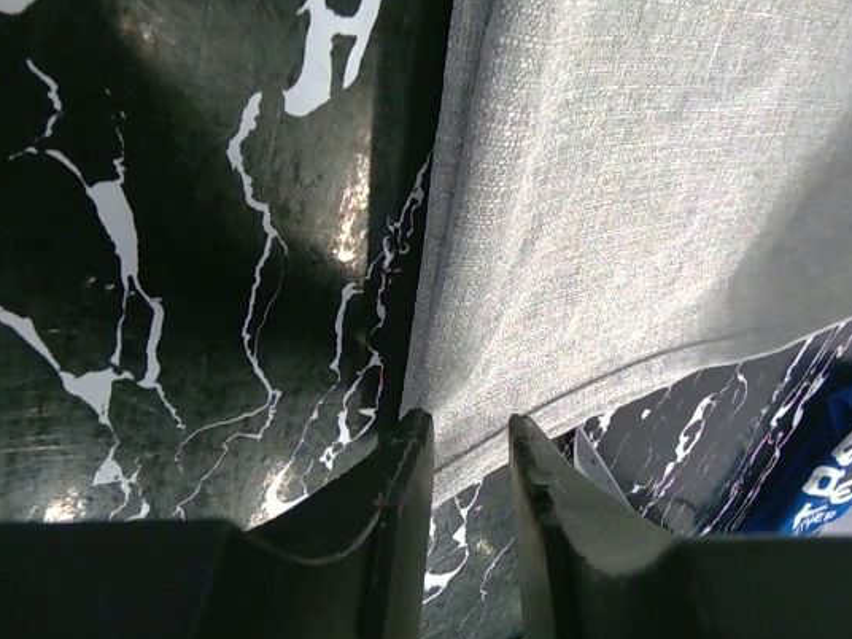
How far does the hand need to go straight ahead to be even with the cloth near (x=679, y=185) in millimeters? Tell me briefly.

77 mm forward.

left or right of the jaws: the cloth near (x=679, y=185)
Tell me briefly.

Looks like right.

